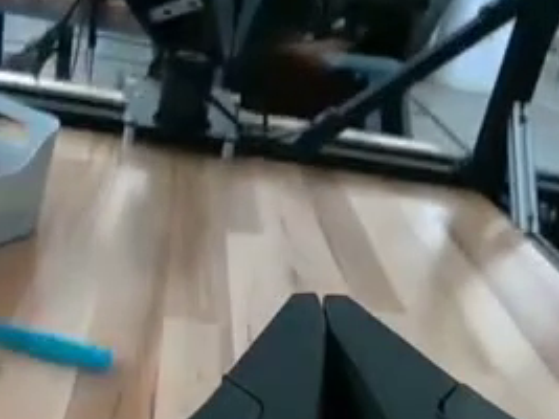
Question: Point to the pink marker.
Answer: Not in the image

